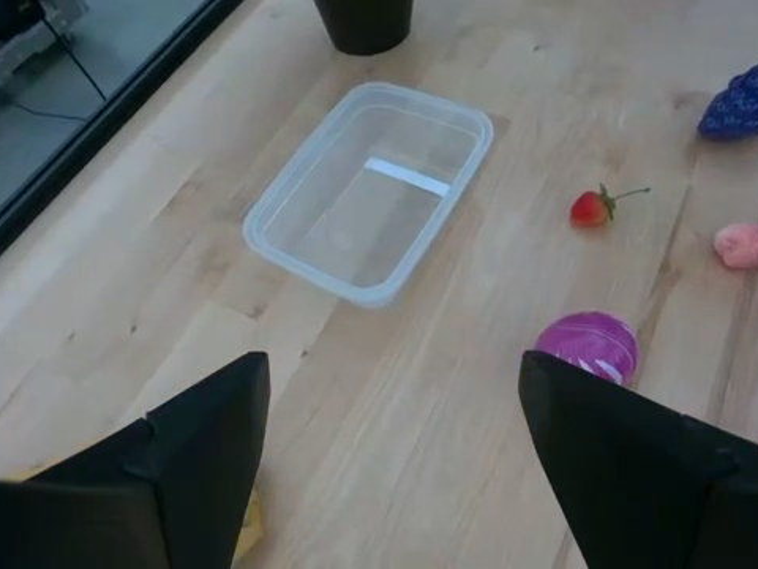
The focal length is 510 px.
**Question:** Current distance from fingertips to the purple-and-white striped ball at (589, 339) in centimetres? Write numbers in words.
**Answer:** twenty-one centimetres

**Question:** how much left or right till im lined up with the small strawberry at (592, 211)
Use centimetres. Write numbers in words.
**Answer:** right sixteen centimetres

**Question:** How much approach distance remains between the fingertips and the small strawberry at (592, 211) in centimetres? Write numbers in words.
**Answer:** twenty-six centimetres

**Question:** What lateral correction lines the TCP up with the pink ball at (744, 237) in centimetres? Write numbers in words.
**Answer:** right twenty-four centimetres

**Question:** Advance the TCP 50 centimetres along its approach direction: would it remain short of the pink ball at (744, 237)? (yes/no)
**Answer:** no

